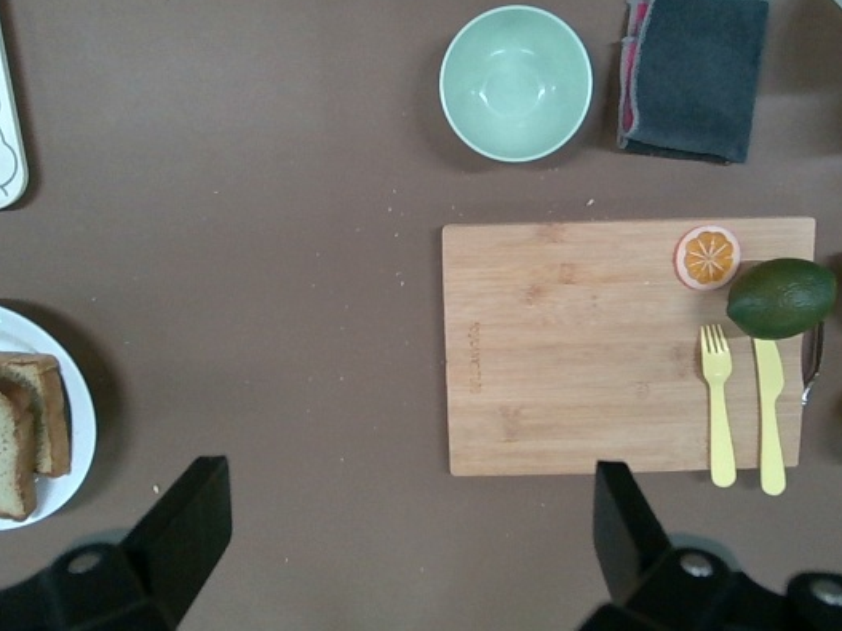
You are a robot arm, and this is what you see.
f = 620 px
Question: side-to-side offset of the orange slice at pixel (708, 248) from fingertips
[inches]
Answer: right by 9.1

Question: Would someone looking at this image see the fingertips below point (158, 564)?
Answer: no

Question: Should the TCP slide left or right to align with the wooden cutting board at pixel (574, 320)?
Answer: right

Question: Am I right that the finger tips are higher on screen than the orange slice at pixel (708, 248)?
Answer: no

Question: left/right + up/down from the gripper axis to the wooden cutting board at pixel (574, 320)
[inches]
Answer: right by 4.6, down by 1.9

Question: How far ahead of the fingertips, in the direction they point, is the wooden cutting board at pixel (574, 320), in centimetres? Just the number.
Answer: 38.9

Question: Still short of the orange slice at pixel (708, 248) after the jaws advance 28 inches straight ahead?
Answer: no

